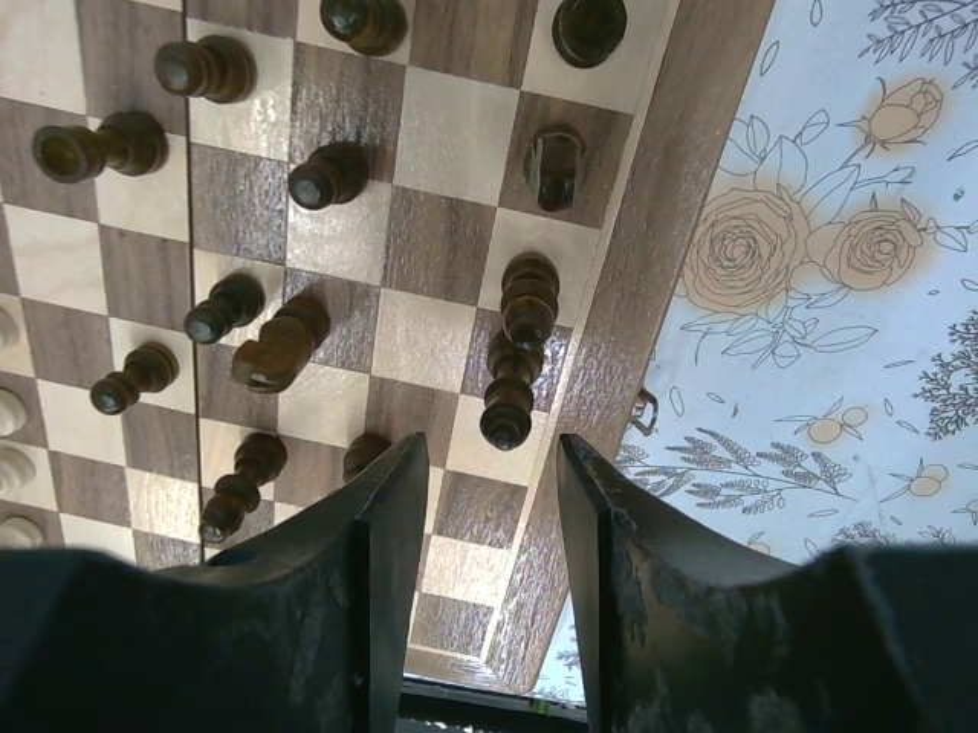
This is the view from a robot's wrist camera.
Horizontally, the dark knight at pixel (277, 344) is offset from the gripper to the left.
